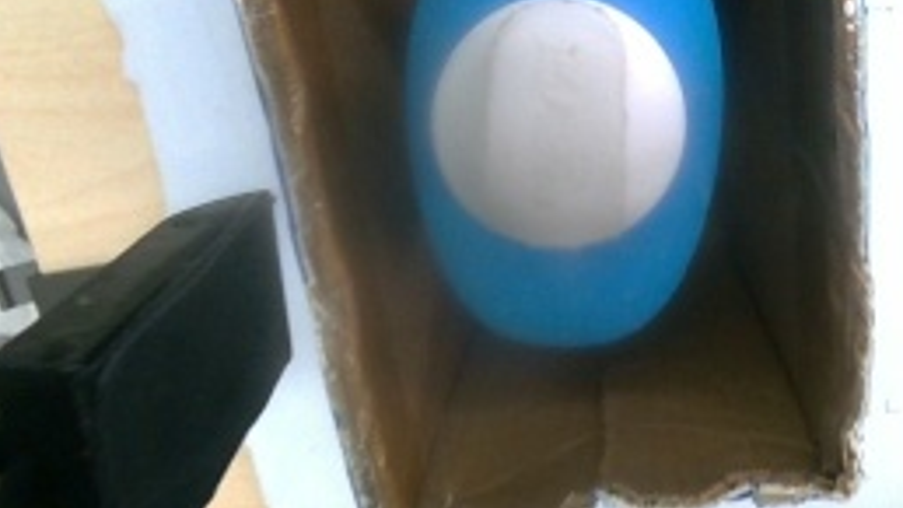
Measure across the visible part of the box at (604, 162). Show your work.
True span ≈ 9.8 cm
Opposite edges: (284, 168), (858, 159)
Apparent span = sqrt((858 - 284)^2 + (168 - 159)^2) = 574 px
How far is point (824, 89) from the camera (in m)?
0.13
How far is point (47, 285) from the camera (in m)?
0.35
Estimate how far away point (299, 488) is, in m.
0.34
